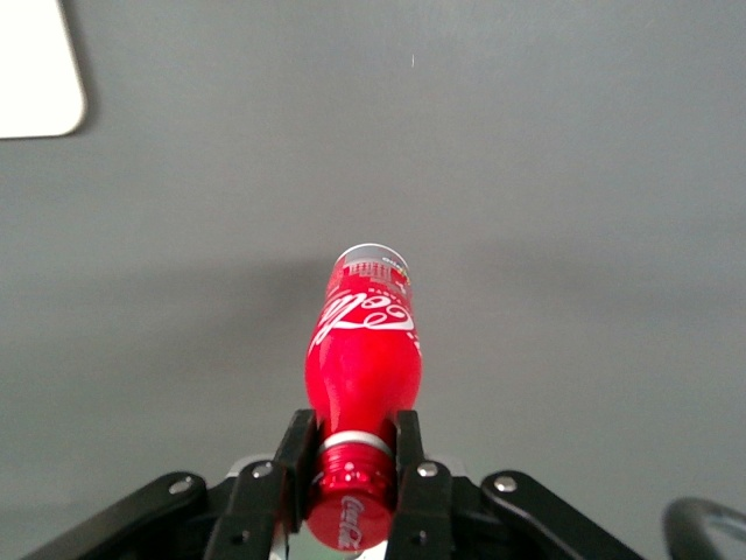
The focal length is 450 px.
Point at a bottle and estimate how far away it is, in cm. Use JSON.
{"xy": [364, 338], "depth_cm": 16.0}
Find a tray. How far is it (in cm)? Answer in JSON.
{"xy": [35, 70], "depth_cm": 38.4}
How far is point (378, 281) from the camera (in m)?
0.192
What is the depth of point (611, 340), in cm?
48.4
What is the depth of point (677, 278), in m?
0.462
